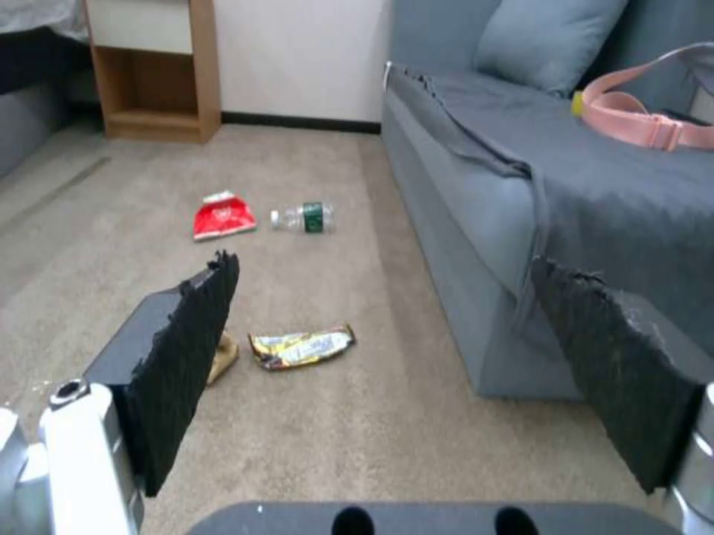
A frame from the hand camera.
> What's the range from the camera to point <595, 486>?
Roughly 54.0 centimetres from the viewpoint.
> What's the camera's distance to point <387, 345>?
Around 72.9 centimetres.
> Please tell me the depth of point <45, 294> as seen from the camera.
That's 73.9 centimetres.
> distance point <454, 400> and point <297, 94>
Looks like 153.6 centimetres.
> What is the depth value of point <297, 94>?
Roughly 183.3 centimetres from the viewpoint.
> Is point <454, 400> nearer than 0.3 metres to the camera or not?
No.
